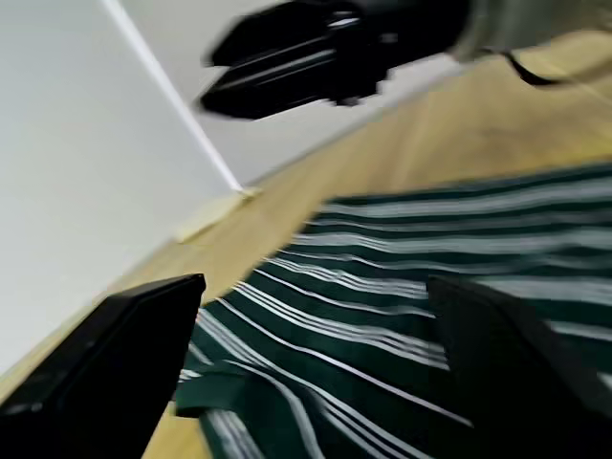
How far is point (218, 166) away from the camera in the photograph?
0.873 m

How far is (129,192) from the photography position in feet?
2.168

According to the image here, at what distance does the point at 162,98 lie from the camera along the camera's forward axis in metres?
0.777

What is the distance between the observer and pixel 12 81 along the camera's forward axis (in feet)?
1.731

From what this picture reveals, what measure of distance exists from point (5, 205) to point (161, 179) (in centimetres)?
30.1

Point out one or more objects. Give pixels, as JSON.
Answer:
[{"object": "T-shirt", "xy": [402, 288]}]

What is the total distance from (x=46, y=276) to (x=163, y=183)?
323 mm

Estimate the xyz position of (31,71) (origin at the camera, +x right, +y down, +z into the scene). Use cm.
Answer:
(-54.5, -34.6, 55.1)

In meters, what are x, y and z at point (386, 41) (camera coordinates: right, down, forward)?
(0.041, -0.110, 0.155)

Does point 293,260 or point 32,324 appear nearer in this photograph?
point 293,260

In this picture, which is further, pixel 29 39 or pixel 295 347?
pixel 29 39

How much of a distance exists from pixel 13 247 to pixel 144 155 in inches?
13.11

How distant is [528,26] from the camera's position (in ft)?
0.513

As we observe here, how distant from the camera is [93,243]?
1.913 ft

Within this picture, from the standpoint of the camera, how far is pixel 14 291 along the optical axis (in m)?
0.479

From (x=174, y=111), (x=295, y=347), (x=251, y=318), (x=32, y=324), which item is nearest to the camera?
(x=295, y=347)

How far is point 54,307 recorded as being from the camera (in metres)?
0.517

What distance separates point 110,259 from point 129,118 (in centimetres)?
35.1
